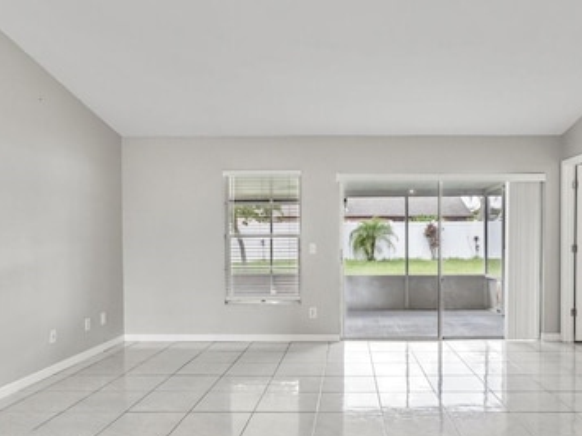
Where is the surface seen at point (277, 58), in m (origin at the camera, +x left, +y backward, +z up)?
(0.10, -4.71, 1.41)

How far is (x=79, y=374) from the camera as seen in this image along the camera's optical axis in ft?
16.6

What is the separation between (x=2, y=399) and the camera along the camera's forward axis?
4326mm

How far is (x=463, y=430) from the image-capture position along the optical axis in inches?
129

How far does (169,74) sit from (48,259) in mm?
2095

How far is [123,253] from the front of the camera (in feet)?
21.7

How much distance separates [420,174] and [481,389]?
284cm

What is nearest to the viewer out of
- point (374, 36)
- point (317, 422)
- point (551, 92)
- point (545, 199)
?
point (317, 422)

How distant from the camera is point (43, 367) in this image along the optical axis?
196 inches

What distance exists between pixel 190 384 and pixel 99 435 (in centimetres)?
121

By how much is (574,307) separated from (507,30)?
3599mm

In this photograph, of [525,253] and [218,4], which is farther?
[525,253]

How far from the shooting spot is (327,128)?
6.18 meters

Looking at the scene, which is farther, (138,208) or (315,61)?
(138,208)

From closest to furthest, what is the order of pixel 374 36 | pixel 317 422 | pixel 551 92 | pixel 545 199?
pixel 317 422 < pixel 374 36 < pixel 551 92 < pixel 545 199

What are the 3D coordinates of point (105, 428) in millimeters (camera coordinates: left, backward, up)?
(1239, -3563, -1432)

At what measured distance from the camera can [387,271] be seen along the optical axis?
9330 mm

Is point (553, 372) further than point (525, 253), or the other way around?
point (525, 253)

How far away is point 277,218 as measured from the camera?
650 cm

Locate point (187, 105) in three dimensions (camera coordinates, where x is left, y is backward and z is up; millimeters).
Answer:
(1082, -5762, 1195)

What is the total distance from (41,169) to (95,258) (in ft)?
4.17

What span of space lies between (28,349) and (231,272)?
95.1 inches

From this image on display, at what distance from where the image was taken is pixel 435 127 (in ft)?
19.6
